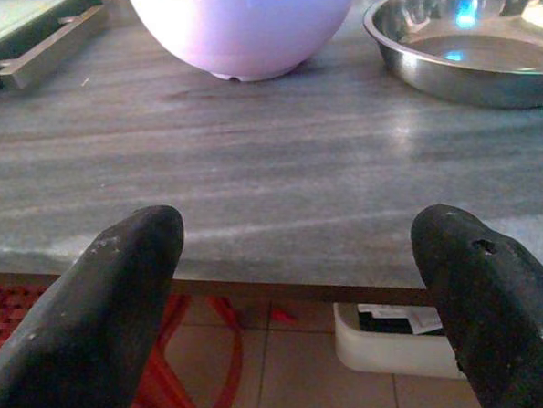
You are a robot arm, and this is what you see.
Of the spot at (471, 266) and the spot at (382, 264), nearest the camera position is the spot at (471, 266).
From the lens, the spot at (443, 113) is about 19 centimeters away.
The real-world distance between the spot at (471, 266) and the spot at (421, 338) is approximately 65 centimeters.
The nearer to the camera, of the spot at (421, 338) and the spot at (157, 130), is the spot at (157, 130).
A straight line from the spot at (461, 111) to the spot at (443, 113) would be 1 centimeter long.
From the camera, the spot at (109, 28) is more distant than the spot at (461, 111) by 13 centimeters.
